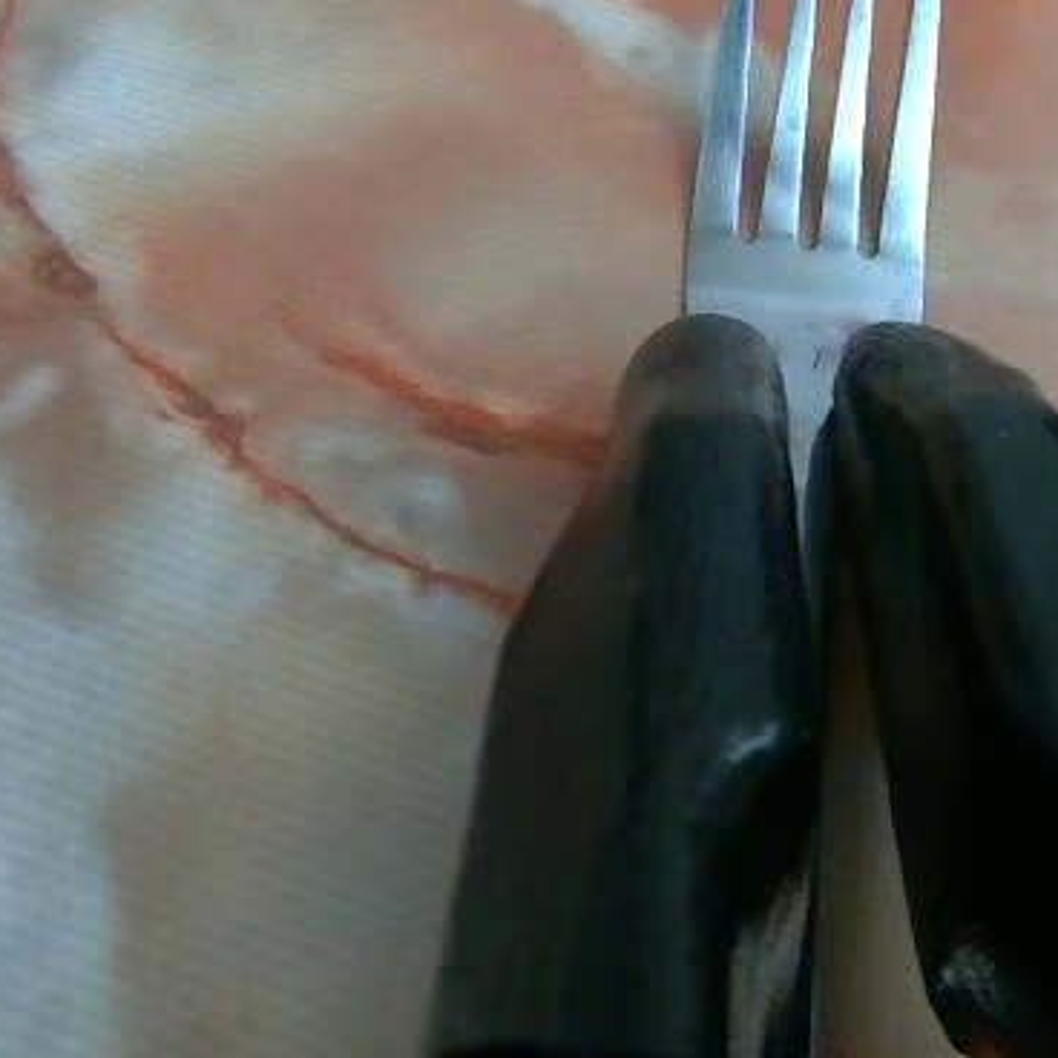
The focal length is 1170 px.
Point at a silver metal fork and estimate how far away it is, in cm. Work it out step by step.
Location: (820, 271)
Edge pixels: (695, 189), (928, 201)
Size in pixels = √((928 - 695)² + (201 - 189)²) = 233 px
Real size ≈ 2.5 cm
Depth = focal length × real size / size in pixels = 1170 × 2.5 / 233 = 12.6 cm
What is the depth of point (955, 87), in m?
0.131
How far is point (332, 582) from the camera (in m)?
0.101
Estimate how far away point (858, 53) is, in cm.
13.6
